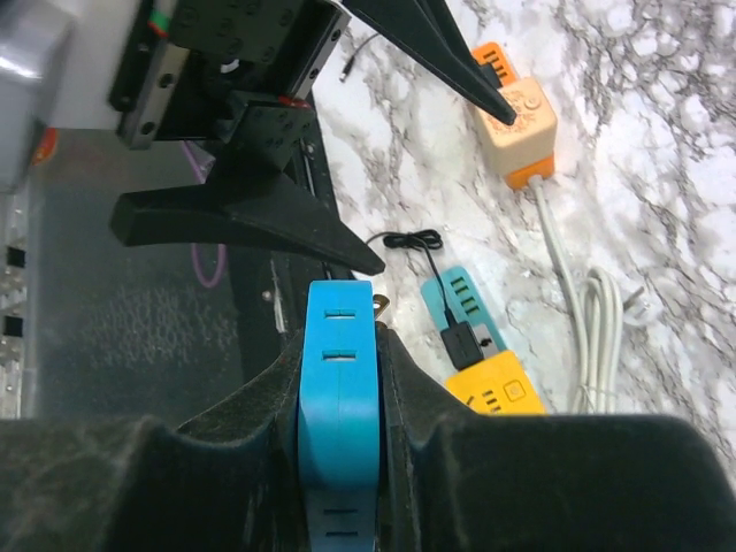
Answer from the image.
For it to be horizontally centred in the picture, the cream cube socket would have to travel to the left.
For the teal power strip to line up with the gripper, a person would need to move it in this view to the left.
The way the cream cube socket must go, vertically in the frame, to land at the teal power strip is down.
